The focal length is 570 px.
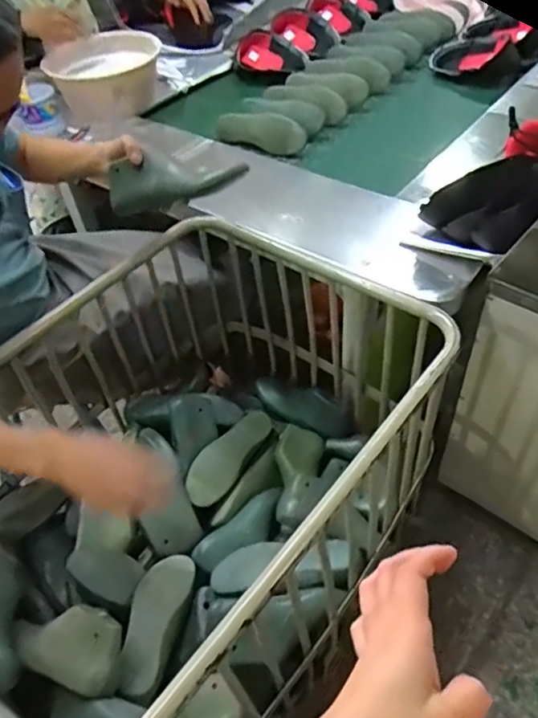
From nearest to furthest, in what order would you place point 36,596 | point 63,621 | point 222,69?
1. point 63,621
2. point 36,596
3. point 222,69

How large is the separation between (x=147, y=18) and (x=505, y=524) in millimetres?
1896

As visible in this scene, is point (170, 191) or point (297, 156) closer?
point (170, 191)

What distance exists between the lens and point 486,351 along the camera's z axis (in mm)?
1069

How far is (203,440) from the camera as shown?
45.20 inches

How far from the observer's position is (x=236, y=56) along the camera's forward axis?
1.620 meters

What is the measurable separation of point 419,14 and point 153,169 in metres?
1.306

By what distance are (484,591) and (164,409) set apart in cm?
87.0

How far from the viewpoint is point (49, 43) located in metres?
1.402

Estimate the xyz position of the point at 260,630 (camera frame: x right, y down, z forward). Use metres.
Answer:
(-0.012, 0.397, 0.838)

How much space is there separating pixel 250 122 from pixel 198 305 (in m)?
0.414

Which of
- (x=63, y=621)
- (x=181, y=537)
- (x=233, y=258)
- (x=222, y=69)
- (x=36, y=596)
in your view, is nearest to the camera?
(x=63, y=621)

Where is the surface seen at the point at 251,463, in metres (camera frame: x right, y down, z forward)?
(-0.035, 0.213, 1.170)

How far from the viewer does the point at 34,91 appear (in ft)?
4.408

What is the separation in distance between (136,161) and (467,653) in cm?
119.5

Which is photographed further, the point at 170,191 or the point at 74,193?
the point at 74,193

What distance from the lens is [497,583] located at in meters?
1.341

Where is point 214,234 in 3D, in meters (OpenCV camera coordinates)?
(-0.106, -0.243, 1.120)

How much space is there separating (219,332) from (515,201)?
26.97 inches

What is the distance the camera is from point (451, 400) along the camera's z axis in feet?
4.067

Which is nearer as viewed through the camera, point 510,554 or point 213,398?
point 213,398

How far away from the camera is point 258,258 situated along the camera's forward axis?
111.2 cm

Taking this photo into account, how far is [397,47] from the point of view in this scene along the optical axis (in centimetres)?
160.9
